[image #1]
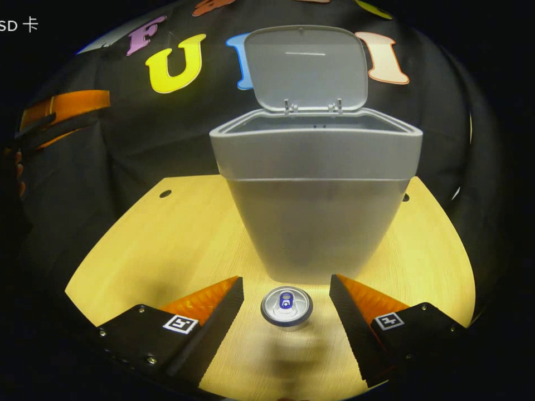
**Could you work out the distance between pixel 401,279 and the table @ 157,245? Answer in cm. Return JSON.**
{"result_cm": 54.8}

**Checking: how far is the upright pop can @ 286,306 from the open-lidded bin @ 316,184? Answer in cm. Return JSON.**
{"result_cm": 13.1}

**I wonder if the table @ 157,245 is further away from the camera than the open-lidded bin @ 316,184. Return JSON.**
{"result": true}

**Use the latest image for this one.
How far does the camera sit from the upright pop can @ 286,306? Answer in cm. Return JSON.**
{"result_cm": 14.2}

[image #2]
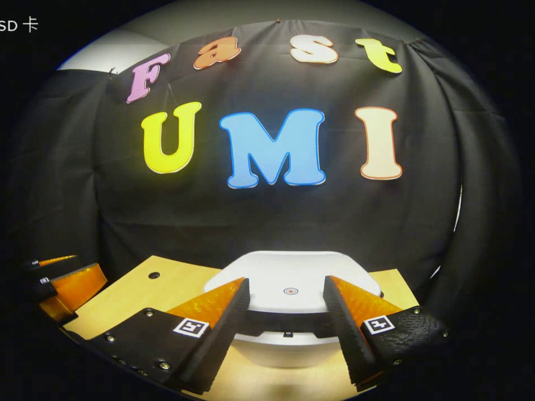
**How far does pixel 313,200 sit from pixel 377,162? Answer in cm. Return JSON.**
{"result_cm": 27.2}

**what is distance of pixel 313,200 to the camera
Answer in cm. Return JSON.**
{"result_cm": 57.2}

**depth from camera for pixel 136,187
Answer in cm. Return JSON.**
{"result_cm": 59.5}

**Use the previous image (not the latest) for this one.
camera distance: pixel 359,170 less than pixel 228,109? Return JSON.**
{"result": true}

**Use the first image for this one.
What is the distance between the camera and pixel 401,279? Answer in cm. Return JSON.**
{"result_cm": 22.6}

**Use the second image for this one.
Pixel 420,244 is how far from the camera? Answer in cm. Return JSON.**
{"result_cm": 50.8}

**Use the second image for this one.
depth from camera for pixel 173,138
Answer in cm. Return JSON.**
{"result_cm": 55.5}

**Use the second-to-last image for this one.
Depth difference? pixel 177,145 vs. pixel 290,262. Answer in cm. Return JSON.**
{"result_cm": 39.7}

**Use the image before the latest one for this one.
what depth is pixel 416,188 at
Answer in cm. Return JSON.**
{"result_cm": 44.7}

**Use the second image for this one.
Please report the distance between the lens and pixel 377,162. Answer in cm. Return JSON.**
{"result_cm": 50.7}

